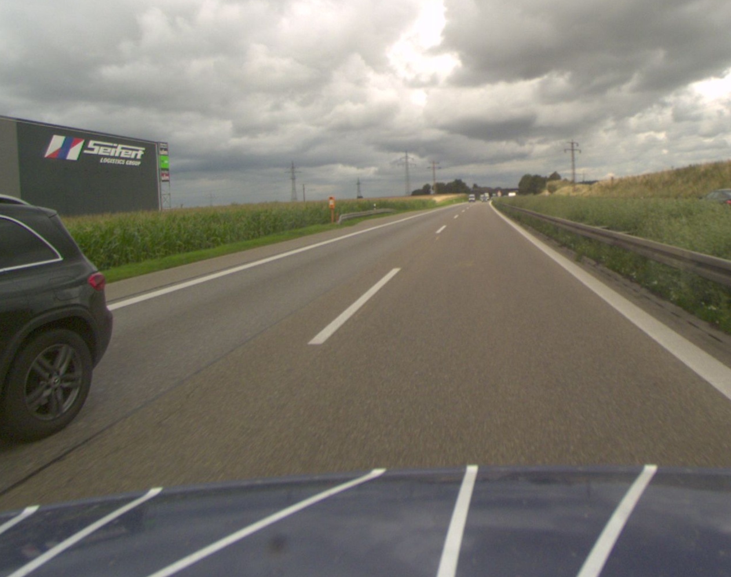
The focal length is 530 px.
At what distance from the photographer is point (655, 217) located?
31.5ft

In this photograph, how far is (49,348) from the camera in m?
4.21

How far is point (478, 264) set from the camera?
1248 cm

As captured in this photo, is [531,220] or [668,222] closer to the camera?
[668,222]

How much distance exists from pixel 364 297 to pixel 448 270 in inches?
127

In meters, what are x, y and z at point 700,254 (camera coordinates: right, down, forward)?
(4.75, -0.41, 6.68)

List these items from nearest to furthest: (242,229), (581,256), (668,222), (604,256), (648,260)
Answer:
(648,260) → (668,222) → (604,256) → (581,256) → (242,229)

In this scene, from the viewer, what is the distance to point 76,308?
4483 mm

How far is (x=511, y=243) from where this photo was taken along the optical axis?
17.1 meters

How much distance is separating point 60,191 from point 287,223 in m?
58.7

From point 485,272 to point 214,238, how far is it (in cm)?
1867

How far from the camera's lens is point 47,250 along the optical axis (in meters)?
4.55

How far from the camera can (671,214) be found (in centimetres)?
914

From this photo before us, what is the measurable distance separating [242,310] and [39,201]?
80533mm

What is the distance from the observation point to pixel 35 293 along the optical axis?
4260 millimetres

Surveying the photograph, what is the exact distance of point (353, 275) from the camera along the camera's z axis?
12095 mm

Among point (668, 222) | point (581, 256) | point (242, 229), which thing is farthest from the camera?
point (242, 229)

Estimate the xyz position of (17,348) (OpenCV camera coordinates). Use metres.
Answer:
(-2.05, 0.32, 3.86)

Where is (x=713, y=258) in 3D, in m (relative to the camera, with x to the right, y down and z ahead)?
(4.56, -0.33, 6.15)

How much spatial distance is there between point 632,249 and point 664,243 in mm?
1334

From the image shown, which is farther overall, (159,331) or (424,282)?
(424,282)

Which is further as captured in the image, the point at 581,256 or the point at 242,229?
the point at 242,229

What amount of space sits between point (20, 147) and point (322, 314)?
265 feet
